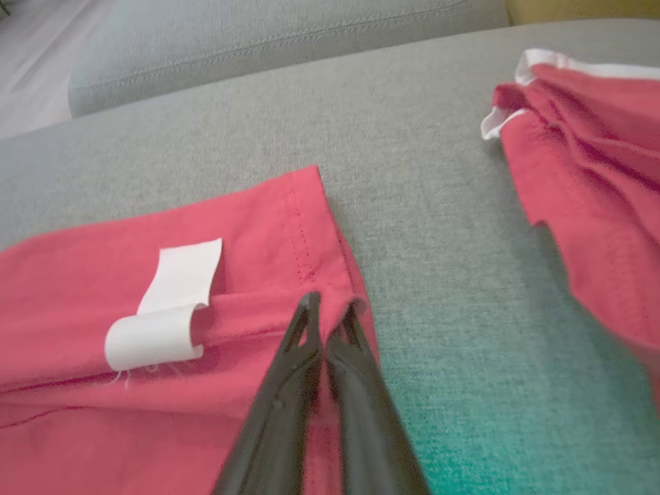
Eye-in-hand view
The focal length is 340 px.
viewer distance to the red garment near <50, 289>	0.126 m.
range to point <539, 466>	0.090 m.
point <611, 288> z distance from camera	0.078 m.
